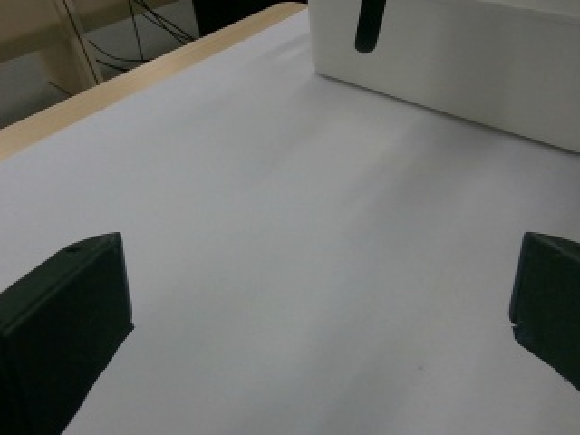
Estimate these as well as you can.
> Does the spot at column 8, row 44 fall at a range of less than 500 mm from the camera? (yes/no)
no
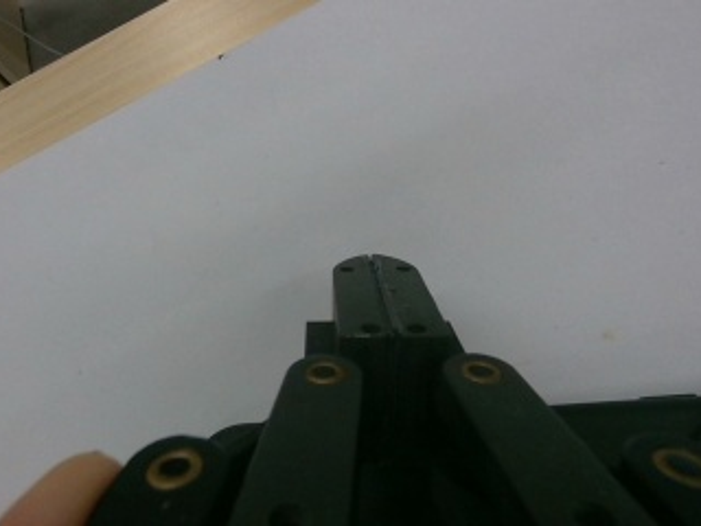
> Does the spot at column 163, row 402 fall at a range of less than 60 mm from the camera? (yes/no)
no
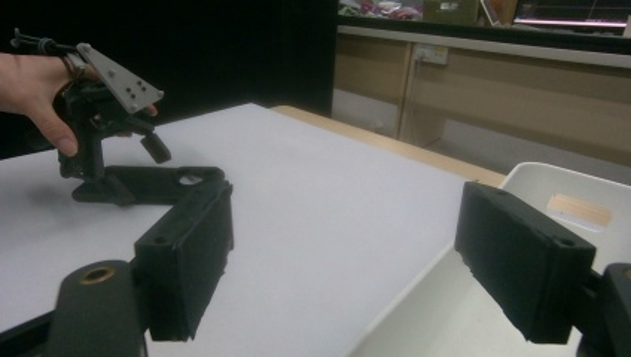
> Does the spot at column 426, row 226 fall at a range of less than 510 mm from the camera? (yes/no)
yes
